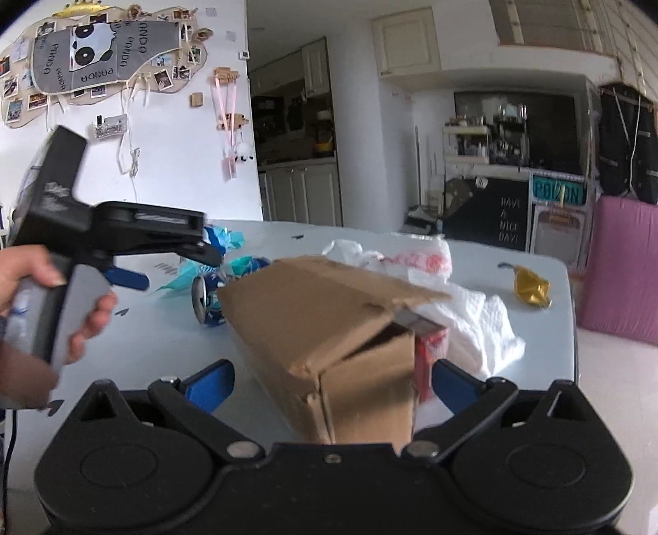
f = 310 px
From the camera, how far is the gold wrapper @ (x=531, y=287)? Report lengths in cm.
29.3

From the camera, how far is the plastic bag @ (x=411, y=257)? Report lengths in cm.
30.6

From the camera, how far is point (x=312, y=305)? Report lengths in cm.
12.7

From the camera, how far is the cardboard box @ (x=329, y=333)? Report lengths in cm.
11.2

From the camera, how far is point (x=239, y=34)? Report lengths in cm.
101.6

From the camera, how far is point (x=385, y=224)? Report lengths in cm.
222.4

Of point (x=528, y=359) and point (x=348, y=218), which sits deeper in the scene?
point (x=348, y=218)

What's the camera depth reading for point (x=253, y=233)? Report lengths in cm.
72.7

